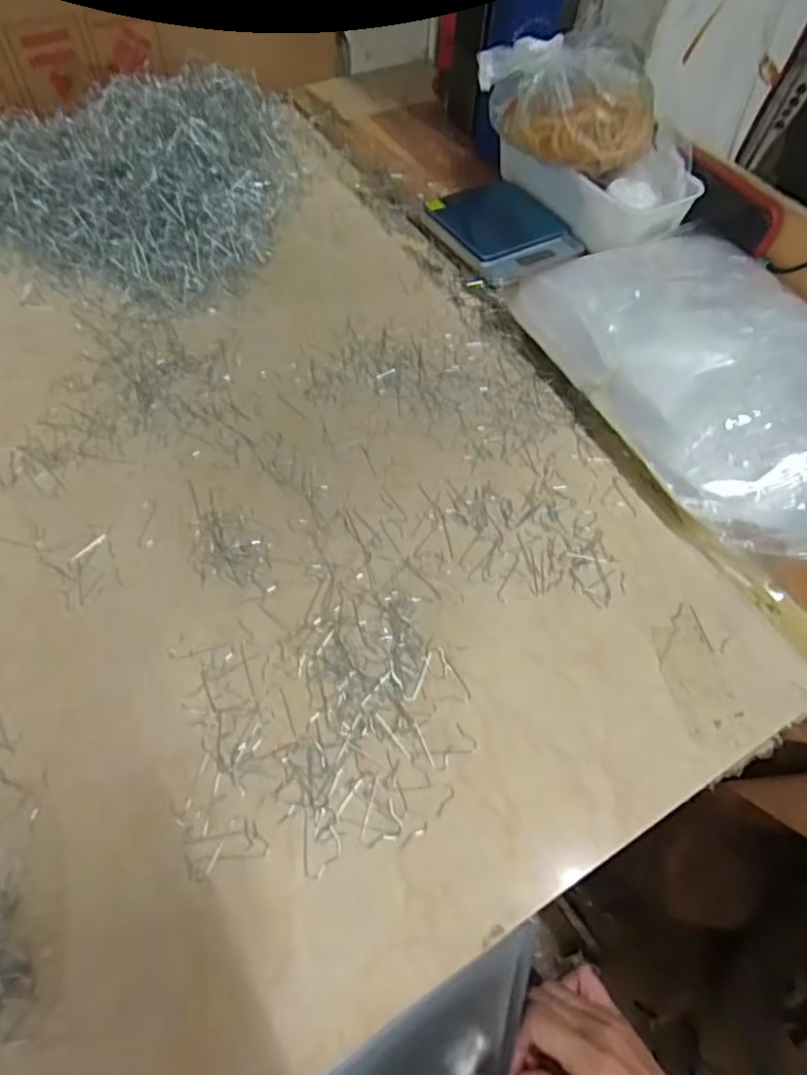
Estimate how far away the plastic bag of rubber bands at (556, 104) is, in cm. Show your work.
Edges: (480, 86), (652, 87)
Real size ≈ 14.9 cm
Size in the image = √((652 − 480)² + (87 − 86)²) = 172 px
Focal length ≈ 620 px
Distance = focal length × real size ÷ size in the image = 620 × 14.9 ÷ 172 = 53.7 cm
